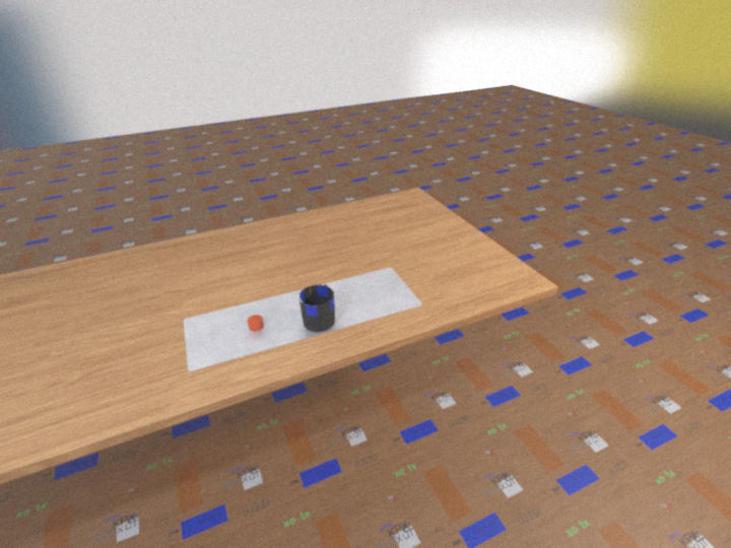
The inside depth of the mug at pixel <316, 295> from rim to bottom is 3 in.
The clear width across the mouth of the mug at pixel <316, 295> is 3 in.
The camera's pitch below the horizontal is 34°.
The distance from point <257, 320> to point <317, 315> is 6 in.
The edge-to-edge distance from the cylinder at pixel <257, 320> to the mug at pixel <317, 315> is 4 in.
